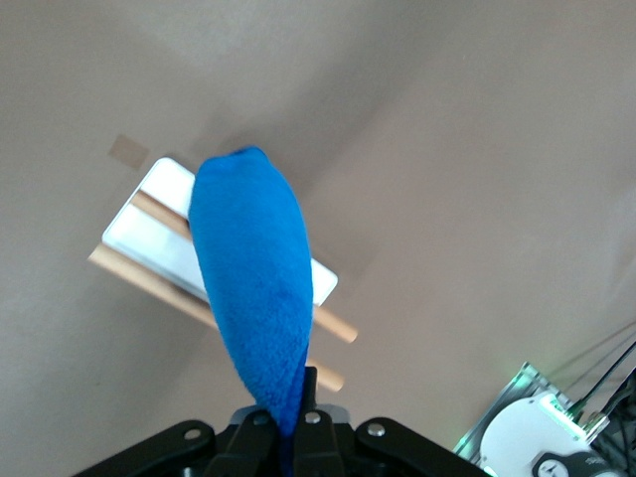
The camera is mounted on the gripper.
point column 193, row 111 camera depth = 14.7 in
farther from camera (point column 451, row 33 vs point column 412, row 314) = point column 412, row 314
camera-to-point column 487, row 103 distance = 18.8 in
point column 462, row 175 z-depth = 19.4 in
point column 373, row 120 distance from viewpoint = 17.2 in
